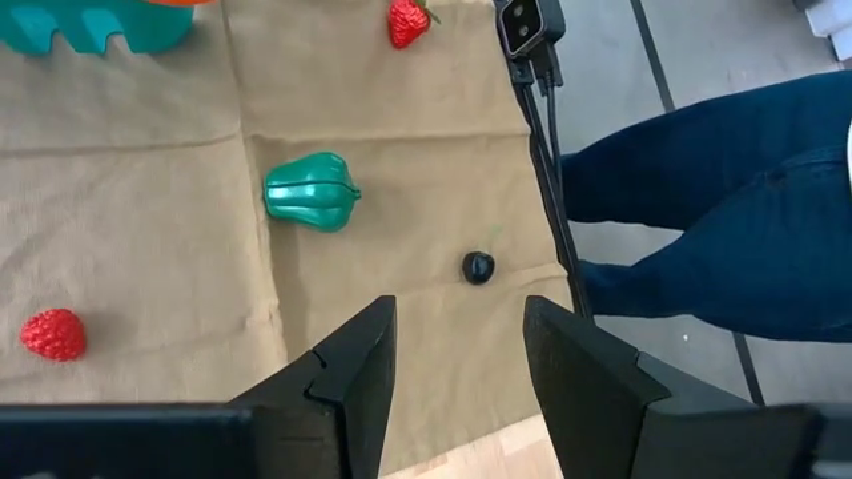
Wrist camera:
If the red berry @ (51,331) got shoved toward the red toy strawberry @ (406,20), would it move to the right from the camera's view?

yes

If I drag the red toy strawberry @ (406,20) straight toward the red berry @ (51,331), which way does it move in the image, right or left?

left

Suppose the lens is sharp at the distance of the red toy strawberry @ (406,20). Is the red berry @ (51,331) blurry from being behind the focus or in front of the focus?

in front of the focus

